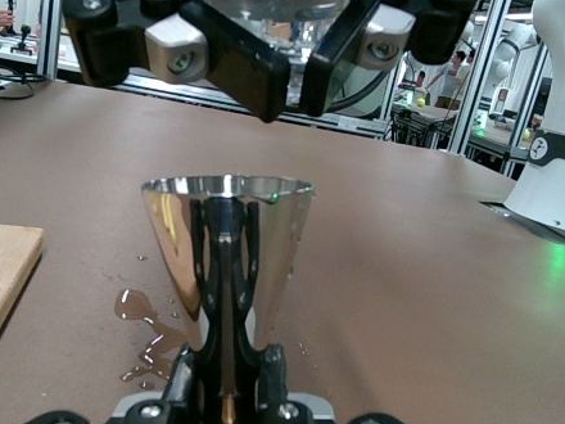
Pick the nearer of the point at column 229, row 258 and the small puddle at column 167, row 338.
The point at column 229, row 258
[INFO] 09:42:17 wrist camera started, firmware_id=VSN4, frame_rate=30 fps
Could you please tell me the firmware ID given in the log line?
The firmware ID is VSN4.
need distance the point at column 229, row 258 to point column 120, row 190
~47.8 centimetres
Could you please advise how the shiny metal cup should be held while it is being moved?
Gently, keeping it upright.
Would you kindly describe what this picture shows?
A shiny, flared metal cup is in front of a gripper's black fingers over a brown table with a little spilled liquid, with the edge of a wooden board on the left and white robot arms and metal framing in the background.
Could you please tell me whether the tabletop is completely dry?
No, there is some spilled liquid on it.
